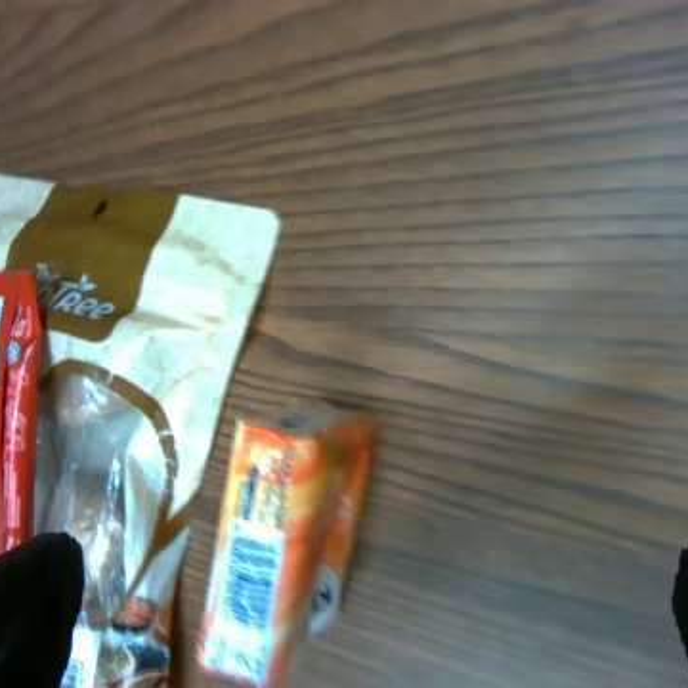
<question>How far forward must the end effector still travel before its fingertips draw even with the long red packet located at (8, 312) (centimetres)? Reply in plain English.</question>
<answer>Moving straight along its axis, the tool tip reaches the level of the long red packet located at (8, 312) after 13.7 cm.</answer>
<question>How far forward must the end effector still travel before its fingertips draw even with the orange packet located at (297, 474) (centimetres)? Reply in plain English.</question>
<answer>Moving straight along its axis, the tool tip reaches the level of the orange packet located at (297, 474) after 6.3 cm.</answer>
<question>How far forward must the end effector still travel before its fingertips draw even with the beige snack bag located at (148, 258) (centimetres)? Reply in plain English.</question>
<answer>Moving straight along its axis, the tool tip reaches the level of the beige snack bag located at (148, 258) after 14.8 cm.</answer>
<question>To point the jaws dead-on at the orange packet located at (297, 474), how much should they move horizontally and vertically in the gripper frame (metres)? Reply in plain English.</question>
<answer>To line the gripper up with the orange packet located at (297, 474) in its own frame, it should move 0.023 m left and 0.029 m down.</answer>
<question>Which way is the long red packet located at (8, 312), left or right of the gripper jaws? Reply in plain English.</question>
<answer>To center on the long red packet located at (8, 312), the arm must translate left.</answer>
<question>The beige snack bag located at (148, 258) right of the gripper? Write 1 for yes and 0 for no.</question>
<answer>0</answer>
